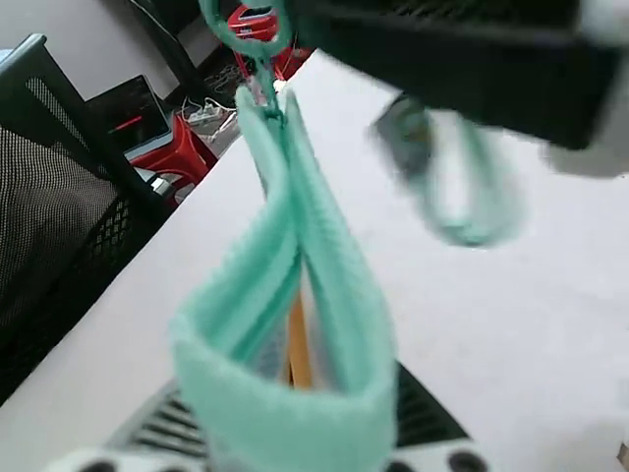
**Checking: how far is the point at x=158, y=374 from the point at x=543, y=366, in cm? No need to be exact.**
28

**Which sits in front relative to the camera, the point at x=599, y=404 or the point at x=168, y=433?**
point at x=168, y=433

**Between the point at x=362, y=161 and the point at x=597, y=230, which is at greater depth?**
point at x=362, y=161

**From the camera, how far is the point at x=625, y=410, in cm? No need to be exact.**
26

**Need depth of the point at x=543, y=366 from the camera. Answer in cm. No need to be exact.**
29

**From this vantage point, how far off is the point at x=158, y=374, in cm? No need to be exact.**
36

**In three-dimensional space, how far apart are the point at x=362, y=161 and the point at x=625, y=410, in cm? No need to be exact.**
26

